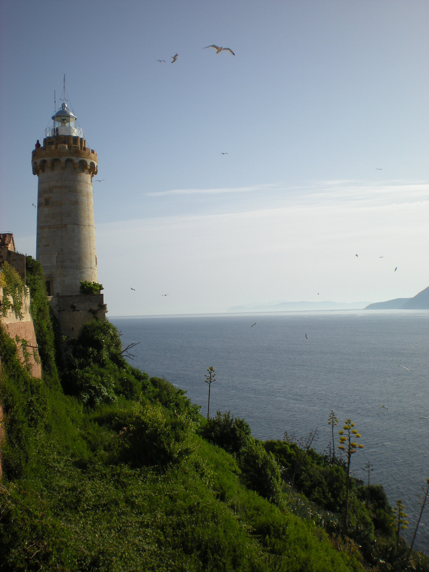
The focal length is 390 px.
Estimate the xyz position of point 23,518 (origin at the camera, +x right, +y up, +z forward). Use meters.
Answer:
(-4.35, -5.30, 8.91)

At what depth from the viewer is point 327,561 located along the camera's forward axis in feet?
40.5

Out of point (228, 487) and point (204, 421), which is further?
point (204, 421)

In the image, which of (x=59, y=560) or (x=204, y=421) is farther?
(x=204, y=421)

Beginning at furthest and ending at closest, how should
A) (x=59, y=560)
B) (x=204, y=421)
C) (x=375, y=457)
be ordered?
(x=375, y=457) > (x=204, y=421) > (x=59, y=560)

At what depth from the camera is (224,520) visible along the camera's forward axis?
11.8m

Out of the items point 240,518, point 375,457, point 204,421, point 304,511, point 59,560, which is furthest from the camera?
point 375,457

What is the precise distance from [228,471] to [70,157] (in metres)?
21.8

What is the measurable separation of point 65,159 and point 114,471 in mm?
20644

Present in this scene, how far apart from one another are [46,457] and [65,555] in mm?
5228

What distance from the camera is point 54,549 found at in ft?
28.6

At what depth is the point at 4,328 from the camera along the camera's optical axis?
13766 millimetres

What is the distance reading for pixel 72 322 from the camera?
25812 millimetres

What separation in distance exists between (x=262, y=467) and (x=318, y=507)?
299 inches

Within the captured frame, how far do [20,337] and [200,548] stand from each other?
10760mm

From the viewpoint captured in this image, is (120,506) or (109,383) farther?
(109,383)

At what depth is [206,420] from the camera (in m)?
30.1

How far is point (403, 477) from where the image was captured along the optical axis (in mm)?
32438

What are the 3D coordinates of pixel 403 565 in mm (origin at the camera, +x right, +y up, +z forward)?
(8516, -12566, 17594)

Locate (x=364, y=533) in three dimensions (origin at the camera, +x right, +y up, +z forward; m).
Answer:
(7.35, -12.16, 19.20)

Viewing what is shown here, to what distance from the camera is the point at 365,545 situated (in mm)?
18344

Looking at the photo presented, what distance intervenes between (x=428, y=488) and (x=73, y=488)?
20986 millimetres

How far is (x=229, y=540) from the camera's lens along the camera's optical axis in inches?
435
